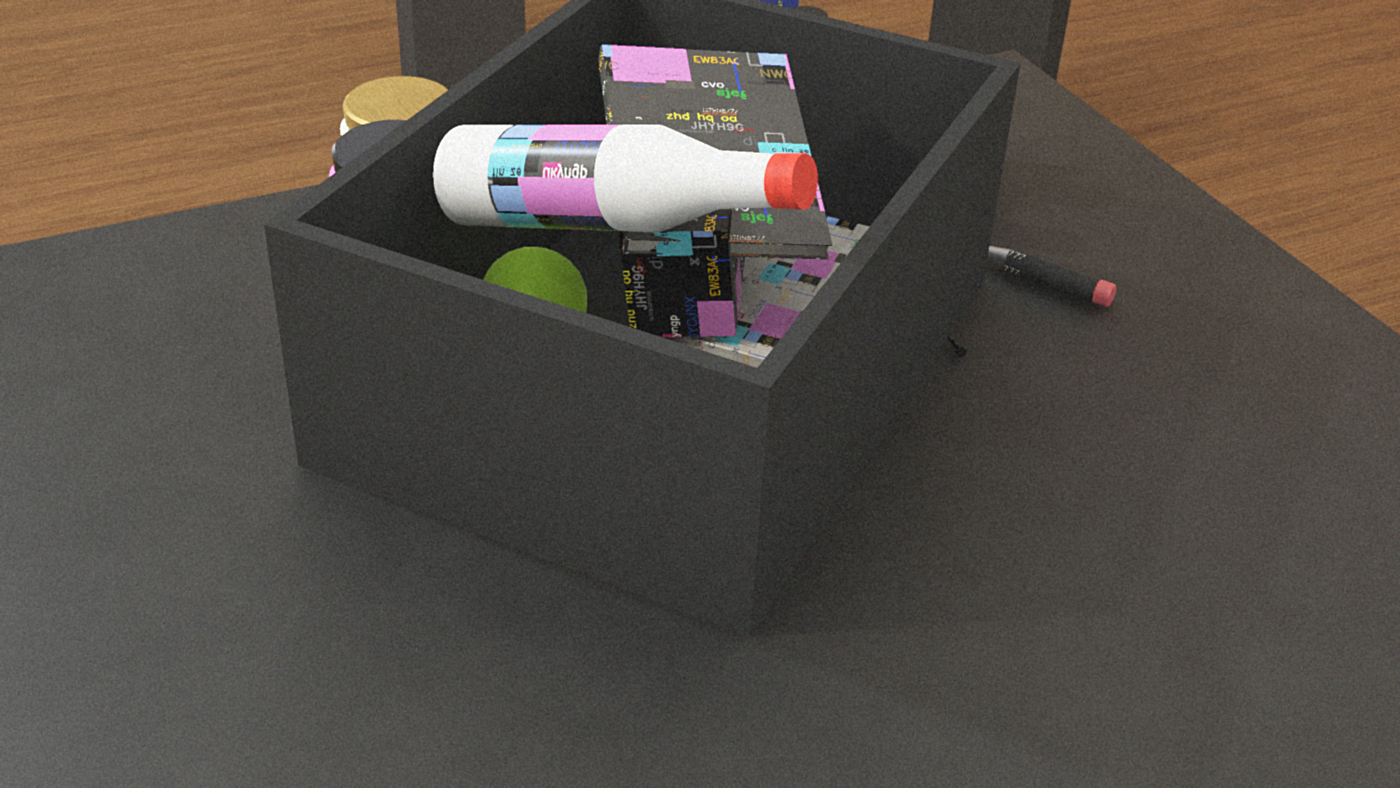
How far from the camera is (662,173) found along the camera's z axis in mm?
910

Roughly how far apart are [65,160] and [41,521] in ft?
6.313

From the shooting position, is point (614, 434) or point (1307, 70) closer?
point (614, 434)

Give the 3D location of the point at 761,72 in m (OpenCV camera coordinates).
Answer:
(0.040, -0.208, 1.080)

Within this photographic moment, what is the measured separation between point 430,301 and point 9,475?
0.306 meters

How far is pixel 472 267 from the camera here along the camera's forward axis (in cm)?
110.3

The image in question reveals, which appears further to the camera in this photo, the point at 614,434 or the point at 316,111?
the point at 316,111

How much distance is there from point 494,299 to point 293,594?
0.684 feet

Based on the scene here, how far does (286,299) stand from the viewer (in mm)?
926

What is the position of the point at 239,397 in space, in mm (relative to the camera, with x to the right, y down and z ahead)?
(-291, 2, 1054)

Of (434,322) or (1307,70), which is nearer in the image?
(434,322)

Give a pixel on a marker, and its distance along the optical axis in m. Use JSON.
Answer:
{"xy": [1053, 275], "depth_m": 1.179}

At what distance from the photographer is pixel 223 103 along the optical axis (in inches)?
113.45

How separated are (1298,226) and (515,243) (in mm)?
1898

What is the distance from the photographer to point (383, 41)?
309.4cm

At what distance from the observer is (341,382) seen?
37.15 inches

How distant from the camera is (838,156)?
1.178m

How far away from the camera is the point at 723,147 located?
1.025 meters
